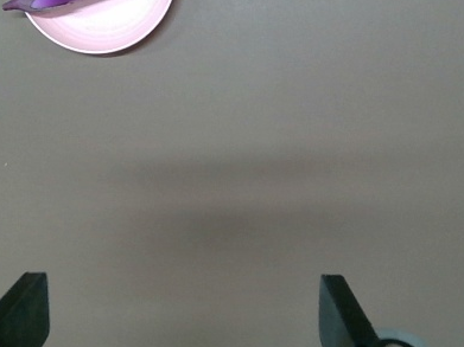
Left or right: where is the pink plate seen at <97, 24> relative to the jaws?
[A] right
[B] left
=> [B] left
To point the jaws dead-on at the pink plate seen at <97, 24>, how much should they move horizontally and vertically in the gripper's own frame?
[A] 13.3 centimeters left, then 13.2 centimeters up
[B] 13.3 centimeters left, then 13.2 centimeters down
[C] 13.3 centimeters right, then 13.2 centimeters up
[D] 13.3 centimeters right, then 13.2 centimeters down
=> [A] 13.3 centimeters left, then 13.2 centimeters up
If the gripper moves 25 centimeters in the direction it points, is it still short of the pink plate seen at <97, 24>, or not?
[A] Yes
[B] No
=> [A] Yes
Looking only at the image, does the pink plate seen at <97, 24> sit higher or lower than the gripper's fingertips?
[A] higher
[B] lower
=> [A] higher
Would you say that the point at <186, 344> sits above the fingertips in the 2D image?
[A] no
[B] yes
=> [A] no
